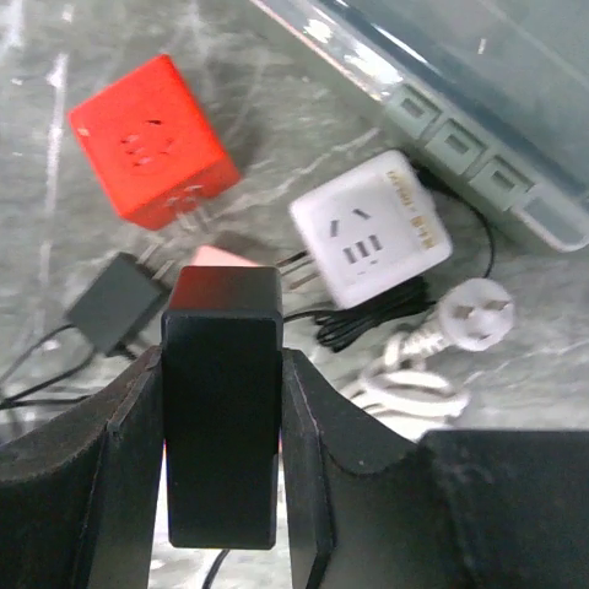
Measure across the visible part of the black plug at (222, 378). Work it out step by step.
Physical span ~ 7.7 cm
Opposite edges: (222, 266), (222, 547)
Span in the image = 547 - 266 = 281 px
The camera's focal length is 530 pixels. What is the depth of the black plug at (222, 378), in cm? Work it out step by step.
Depth = focal length * physical span / span in the image = 530 * 7.7 / 281 = 14.5 cm
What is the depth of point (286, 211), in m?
0.302
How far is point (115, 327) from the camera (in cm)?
28.6
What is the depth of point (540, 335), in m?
0.285
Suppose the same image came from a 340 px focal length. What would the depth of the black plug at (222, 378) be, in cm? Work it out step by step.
Depth = focal length * physical span / span in the image = 340 * 7.7 / 281 = 9.3 cm
